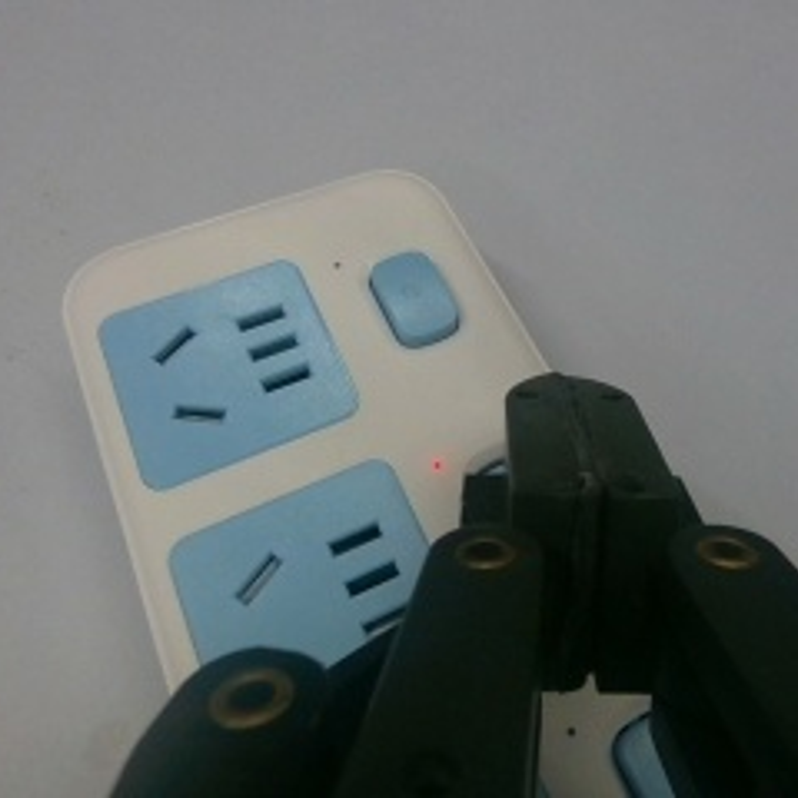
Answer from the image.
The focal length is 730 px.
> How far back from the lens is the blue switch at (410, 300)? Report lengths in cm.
12.3 centimetres.
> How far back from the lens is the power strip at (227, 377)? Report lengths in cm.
11.6 centimetres.
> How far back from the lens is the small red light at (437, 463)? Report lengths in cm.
11.2 centimetres.
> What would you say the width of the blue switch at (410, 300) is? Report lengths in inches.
0.5 inches.
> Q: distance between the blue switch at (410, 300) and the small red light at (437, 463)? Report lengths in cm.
3.0 centimetres.
